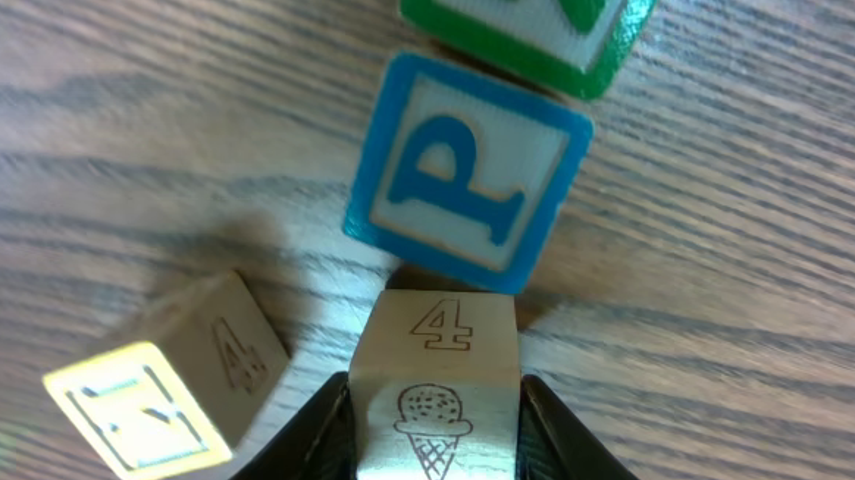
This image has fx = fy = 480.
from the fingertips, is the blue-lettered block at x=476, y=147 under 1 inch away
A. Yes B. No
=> B.
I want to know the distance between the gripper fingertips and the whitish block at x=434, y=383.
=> 11 millimetres.
